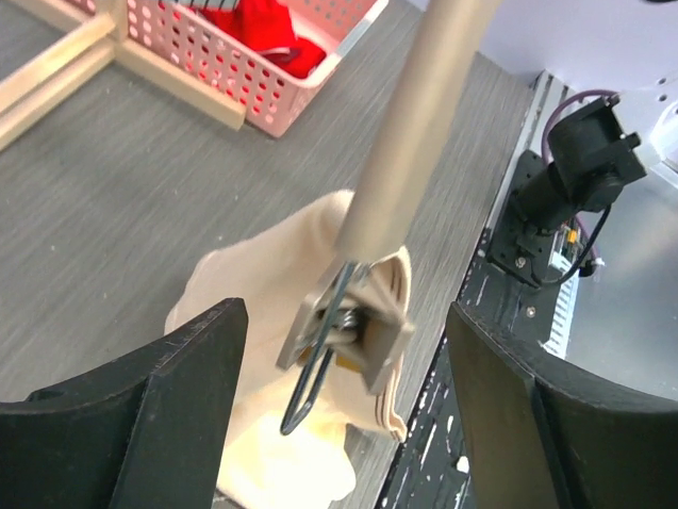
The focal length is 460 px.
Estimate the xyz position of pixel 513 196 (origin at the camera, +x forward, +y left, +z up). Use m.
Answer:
(0.536, -0.206, 0.068)

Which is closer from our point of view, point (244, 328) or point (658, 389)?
point (244, 328)

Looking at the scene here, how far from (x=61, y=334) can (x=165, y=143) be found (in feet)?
0.618

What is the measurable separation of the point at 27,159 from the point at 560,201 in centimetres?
49.5

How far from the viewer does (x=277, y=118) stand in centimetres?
43.8

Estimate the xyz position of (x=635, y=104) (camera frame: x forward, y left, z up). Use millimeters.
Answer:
(404, -267, 135)

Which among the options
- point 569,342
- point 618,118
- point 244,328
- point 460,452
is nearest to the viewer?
point 244,328

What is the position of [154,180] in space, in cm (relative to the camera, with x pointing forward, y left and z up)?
(39.8, 15.8, 6.3)

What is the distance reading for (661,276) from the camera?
58.6cm

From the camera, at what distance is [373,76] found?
1.859 feet

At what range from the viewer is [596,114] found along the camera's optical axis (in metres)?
0.426

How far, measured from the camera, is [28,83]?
35.1 centimetres

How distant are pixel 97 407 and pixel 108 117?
0.408m

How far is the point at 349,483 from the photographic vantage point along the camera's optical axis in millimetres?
330

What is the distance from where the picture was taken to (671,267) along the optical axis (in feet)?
1.972

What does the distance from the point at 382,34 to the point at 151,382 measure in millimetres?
625

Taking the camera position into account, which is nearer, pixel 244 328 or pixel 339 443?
pixel 244 328

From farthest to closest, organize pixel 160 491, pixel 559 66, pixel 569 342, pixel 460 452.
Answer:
pixel 559 66 → pixel 569 342 → pixel 460 452 → pixel 160 491

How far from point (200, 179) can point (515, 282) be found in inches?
13.23

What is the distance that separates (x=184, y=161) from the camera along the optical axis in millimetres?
417

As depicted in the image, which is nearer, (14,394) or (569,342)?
(14,394)

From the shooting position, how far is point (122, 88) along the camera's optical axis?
43.0 cm

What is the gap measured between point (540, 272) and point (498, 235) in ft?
0.194
